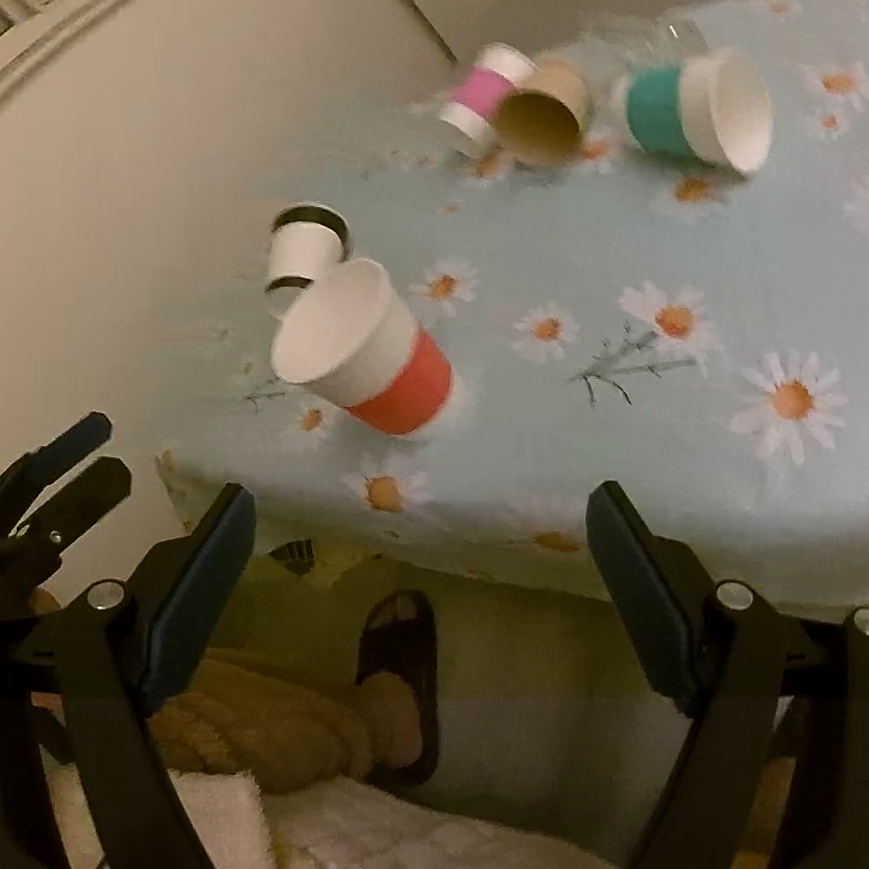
(1) Looking at this image, is the pink cup located at 349,339 narrow enough for a gripper whose fingers open to 4 centimetres? Answer yes or no.
Solution: No.
(2) For reaching the pink cup located at 349,339, does the teal-banded cup located at 704,108 go up or down in the picture?
Solution: Down.
(3) For a robot that picked up the teal-banded cup located at 704,108, which way would it carry it to reach the pink cup located at 349,339, left or right in the frame?
Solution: Left.
